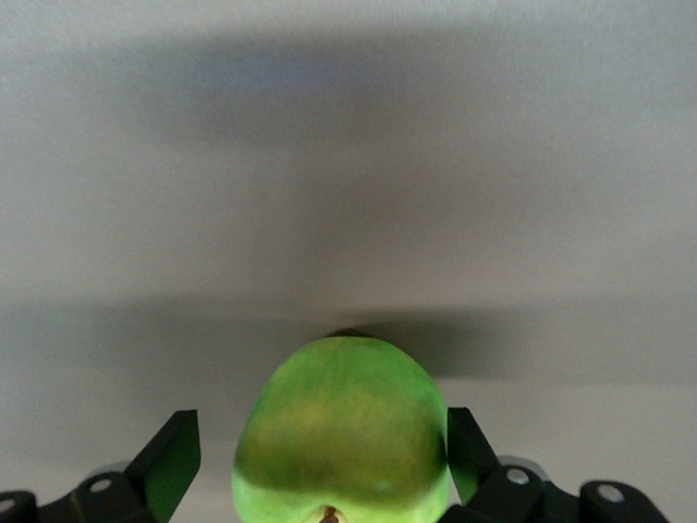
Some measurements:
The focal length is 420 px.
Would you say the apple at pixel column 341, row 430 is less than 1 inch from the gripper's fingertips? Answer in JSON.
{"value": false}

